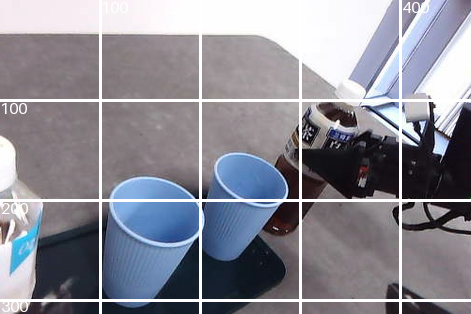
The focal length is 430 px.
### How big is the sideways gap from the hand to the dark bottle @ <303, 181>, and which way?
Right: 8.7 cm.

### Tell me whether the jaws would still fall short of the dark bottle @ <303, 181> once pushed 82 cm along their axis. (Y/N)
N.

